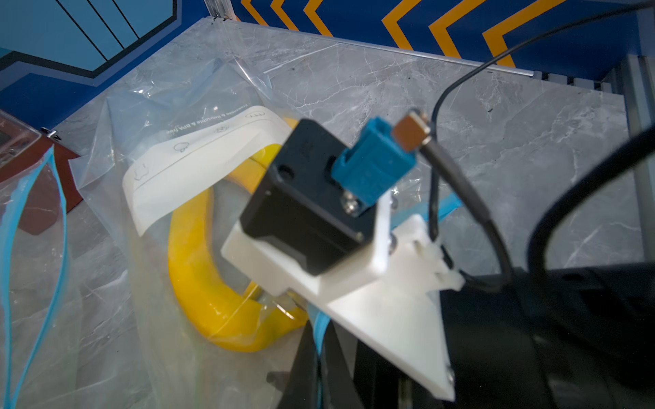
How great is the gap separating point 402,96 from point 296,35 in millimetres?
241

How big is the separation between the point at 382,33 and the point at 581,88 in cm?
30.2

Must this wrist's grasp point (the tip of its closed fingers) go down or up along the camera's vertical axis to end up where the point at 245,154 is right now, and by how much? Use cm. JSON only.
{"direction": "up", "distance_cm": 8.1}

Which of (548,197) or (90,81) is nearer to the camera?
(548,197)

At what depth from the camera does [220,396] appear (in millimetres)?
170

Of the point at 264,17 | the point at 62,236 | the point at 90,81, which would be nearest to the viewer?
the point at 62,236

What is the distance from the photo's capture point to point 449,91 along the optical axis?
0.30 meters

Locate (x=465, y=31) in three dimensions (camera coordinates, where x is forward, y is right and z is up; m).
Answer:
(0.367, 0.233, 0.254)

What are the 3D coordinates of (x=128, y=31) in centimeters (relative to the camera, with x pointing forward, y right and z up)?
(42.5, -35.7, 29.5)

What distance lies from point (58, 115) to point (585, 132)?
74.5 centimetres

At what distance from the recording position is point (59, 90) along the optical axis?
37.4 centimetres

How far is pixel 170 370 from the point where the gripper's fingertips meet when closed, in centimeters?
16.5

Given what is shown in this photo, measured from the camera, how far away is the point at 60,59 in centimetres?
36.4

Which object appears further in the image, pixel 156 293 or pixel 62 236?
pixel 62 236

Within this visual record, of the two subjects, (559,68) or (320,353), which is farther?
(559,68)

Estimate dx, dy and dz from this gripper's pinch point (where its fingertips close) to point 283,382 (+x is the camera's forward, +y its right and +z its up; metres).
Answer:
(0.075, -0.028, -0.077)

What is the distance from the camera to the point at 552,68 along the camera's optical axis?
1.110 feet

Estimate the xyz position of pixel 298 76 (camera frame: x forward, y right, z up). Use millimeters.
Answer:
(355, -34, 180)

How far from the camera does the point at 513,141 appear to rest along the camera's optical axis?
256 mm

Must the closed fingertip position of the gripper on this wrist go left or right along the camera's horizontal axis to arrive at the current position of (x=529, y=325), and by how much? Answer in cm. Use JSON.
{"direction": "right", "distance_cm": 7.7}

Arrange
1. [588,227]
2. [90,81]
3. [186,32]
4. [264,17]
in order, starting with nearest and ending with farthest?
[588,227]
[90,81]
[186,32]
[264,17]

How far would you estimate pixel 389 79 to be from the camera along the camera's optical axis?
0.33 m

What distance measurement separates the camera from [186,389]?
0.571 feet

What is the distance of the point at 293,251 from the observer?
2.77 inches

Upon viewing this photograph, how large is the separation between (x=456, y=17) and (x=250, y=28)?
0.36 meters

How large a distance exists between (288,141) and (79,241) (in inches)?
12.44

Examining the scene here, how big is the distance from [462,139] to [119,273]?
387 millimetres
